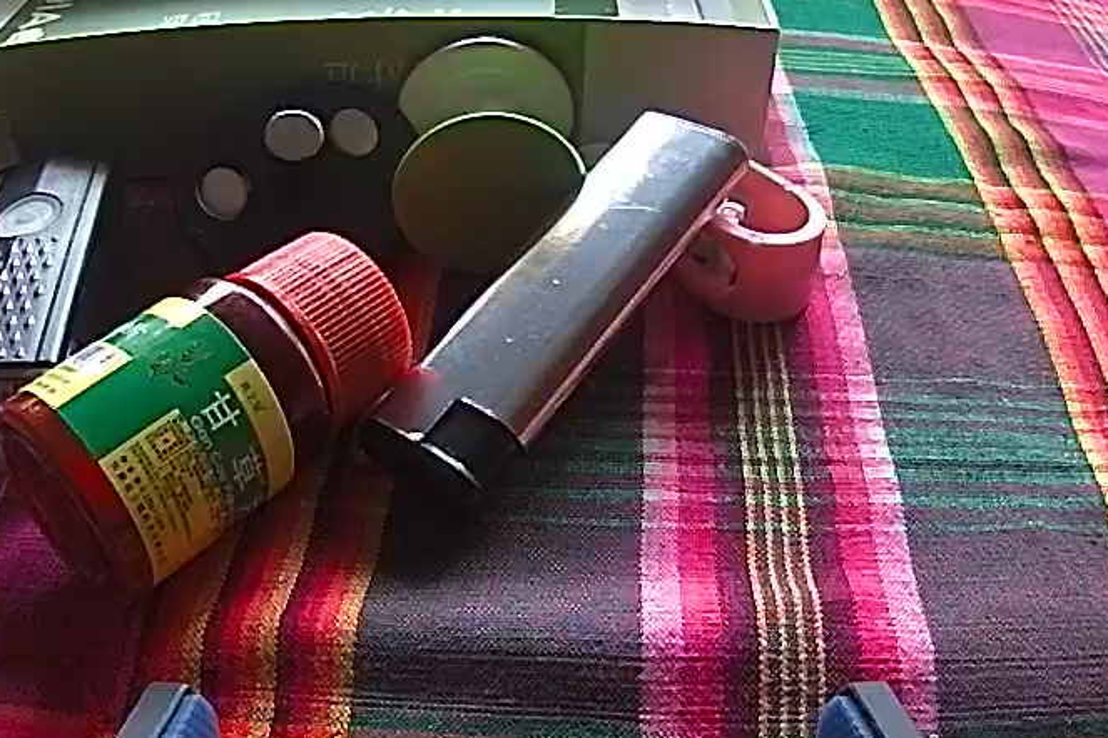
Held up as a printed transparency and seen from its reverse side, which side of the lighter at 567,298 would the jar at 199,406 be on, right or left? Right.
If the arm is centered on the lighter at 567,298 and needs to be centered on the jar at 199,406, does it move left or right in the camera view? Left.
